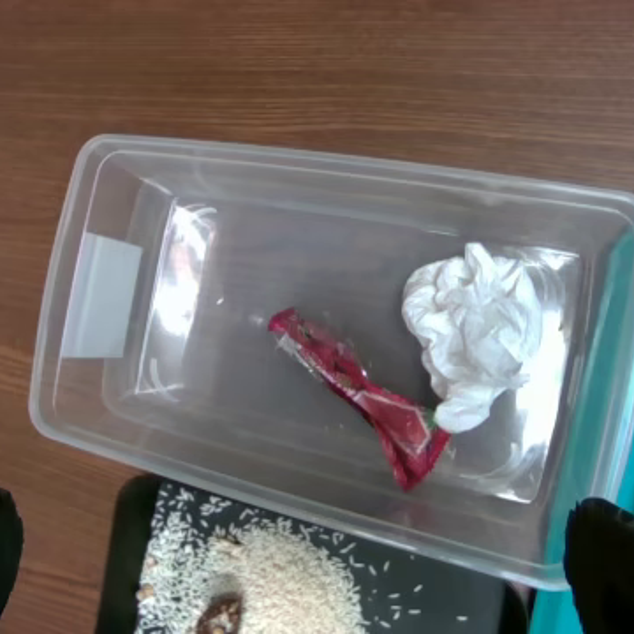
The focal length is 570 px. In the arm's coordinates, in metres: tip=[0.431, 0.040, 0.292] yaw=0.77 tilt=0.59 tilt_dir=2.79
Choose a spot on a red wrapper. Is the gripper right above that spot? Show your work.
Red wrapper: at (412, 441)
Spot straight below the gripper: (413, 404)
Gap right in the image ≈ 0.000 m
Gap up in the image ≈ -0.022 m
Image right, in the arm's axes = (cos(yaw), sin(yaw)) = (cos(0.77), sin(0.77)) = (0.718, 0.696)
Image up, in the arm's axes = (-sin(yaw), cos(yaw)) = (-0.696, 0.718)
Move = gap right × image right + gap up × image up = 0.000 × (0.718, 0.696) + (-0.022) × (-0.696, 0.718) = (0.015, -0.016) m
Target = tip + move = (0.431, 0.040) + (0.015, -0.016) = (0.446, 0.024) m
Length of the move = √(0.015² + (-0.016)²) = 0.022 m
Lined up (within 0.02 m)? 0.022 ≥ 0.02, so no
